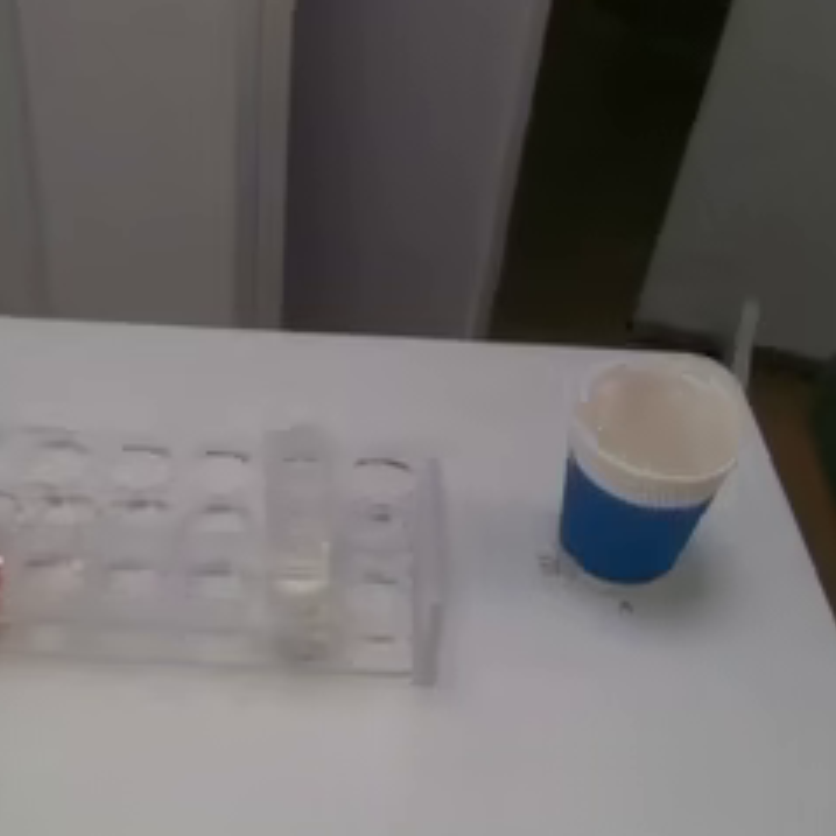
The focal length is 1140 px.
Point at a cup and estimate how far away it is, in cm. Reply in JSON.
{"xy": [659, 404], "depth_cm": 52.6}
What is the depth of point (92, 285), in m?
1.45
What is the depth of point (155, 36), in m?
1.12
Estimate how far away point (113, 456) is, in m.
0.52
